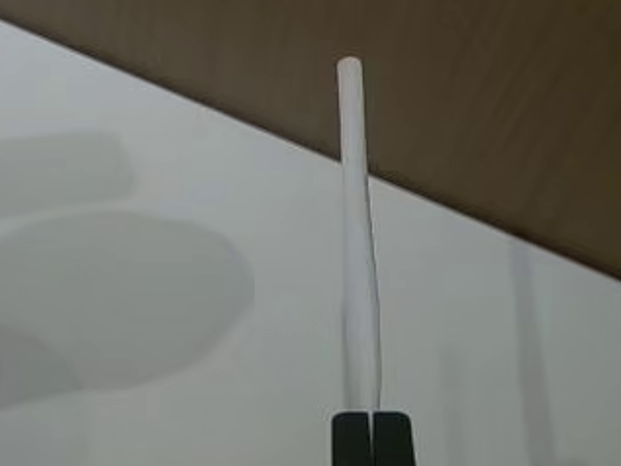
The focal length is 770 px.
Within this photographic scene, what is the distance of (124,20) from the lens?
0.418 meters

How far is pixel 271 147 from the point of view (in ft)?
1.184

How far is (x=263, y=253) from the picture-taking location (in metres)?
0.310

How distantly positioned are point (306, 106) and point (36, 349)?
215mm

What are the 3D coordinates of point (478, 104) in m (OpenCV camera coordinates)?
(0.085, -0.065, 0.391)

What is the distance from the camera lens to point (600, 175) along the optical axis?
39.5cm

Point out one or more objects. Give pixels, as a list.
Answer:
- straw (363, 247)

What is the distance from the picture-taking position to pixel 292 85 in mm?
415

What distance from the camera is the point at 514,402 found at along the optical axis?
0.932 ft

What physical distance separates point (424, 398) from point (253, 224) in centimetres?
10.1

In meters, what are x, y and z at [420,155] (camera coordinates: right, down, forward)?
(0.059, -0.042, 0.418)

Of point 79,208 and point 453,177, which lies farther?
point 453,177

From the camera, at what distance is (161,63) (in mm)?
428

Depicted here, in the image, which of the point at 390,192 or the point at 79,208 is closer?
the point at 79,208

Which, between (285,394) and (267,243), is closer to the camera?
(285,394)

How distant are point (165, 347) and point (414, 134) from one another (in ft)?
0.659

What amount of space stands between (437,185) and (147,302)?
201 millimetres

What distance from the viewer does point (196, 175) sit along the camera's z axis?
13.21 inches
